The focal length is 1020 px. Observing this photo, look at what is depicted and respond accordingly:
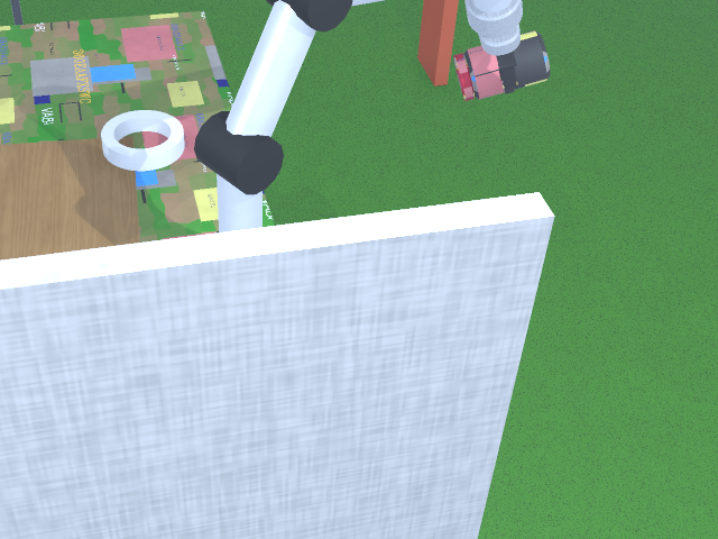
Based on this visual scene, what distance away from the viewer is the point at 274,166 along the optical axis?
3.622 feet

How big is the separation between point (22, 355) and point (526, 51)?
1029 mm

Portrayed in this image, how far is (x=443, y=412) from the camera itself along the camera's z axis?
597 millimetres

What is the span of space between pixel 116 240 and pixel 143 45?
0.470 metres

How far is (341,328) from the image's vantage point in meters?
0.526

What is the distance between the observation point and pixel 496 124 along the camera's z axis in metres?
2.803

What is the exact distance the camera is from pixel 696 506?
1889 mm

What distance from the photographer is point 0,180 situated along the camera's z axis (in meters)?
1.317

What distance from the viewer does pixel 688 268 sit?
239.4 centimetres

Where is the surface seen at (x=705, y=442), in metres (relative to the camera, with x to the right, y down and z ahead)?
(0.677, 0.339, 2.004)

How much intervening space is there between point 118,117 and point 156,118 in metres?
0.052

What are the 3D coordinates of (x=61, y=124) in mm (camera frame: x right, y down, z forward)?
(-414, -202, 1419)

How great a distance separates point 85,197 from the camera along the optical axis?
4.270 feet

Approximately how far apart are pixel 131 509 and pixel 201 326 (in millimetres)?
144

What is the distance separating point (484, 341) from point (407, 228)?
9.9 centimetres

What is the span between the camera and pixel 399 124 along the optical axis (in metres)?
2.775

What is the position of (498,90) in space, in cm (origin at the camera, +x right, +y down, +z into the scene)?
(19.1, -24.5, 140.1)
